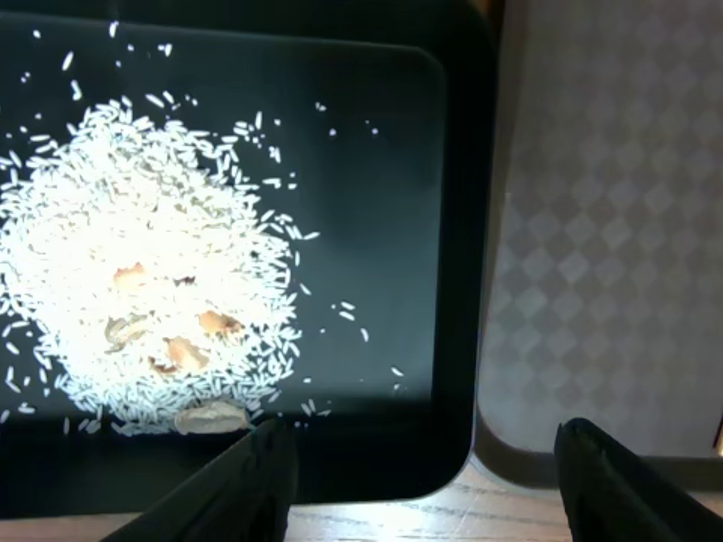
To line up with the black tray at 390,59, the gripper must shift left.
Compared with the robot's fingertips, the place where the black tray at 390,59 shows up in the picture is higher.
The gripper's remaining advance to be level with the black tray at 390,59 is 0.142 meters.
